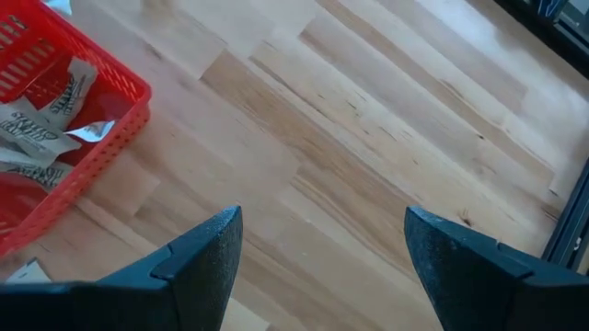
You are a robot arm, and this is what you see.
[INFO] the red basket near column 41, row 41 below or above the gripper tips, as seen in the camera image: Above.
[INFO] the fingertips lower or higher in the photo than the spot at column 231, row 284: Higher.
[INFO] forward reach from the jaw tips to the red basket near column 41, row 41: 145mm.
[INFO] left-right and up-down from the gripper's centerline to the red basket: 204mm to the left, 65mm up.
